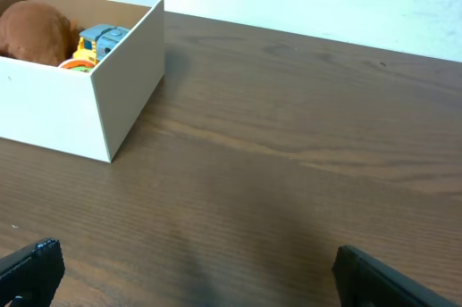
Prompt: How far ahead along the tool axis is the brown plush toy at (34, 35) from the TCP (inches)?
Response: 10.9 inches

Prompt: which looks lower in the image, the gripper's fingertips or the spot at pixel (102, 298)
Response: The spot at pixel (102, 298)

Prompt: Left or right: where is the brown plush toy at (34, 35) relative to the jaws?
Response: Left

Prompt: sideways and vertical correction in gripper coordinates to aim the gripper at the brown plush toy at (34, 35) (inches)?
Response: 7.2 inches left, 2.5 inches up

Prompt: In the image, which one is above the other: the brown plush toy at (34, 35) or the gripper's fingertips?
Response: The brown plush toy at (34, 35)

